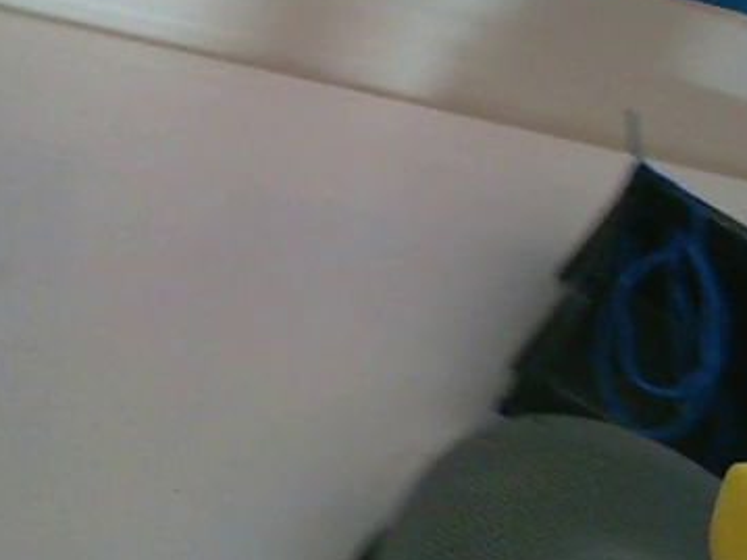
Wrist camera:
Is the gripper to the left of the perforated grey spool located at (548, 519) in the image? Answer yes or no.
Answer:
Yes
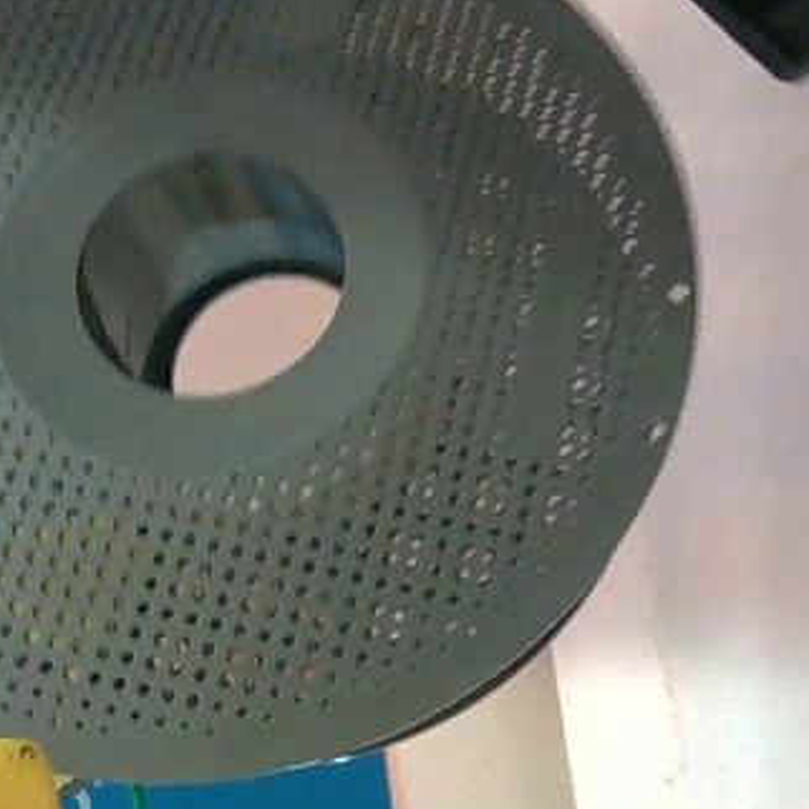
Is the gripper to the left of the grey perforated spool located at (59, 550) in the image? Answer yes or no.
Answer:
No
